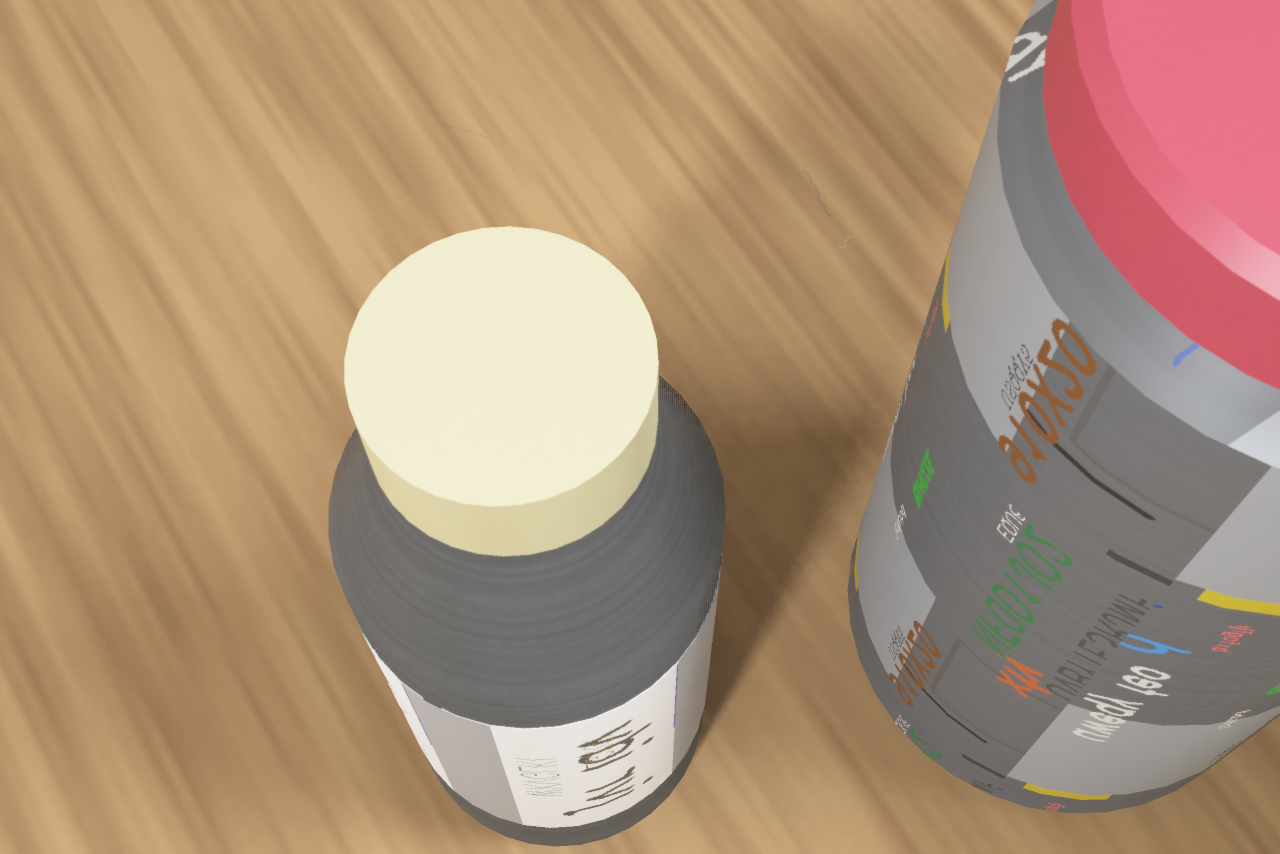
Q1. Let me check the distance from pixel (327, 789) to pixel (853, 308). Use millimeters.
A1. 123

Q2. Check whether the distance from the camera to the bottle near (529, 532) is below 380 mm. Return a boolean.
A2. True

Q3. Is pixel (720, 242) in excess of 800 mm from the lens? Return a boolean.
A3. False

